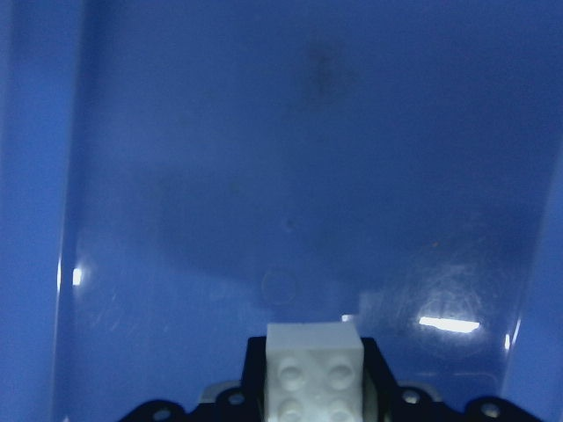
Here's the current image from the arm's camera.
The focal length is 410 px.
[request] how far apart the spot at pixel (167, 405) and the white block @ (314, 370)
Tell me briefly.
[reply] Approximately 2.0 in.
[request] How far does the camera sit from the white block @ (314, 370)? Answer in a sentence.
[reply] It's roughly 5.4 in from the lens.
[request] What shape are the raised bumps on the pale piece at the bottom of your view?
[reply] The raised bumps are round.
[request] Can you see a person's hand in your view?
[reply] No, there isn't one.
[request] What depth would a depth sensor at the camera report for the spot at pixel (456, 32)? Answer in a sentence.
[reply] That's 6.8 in.
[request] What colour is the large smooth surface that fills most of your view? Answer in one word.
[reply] Blue
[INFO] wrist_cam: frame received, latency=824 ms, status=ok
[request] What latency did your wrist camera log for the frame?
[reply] 824 ms
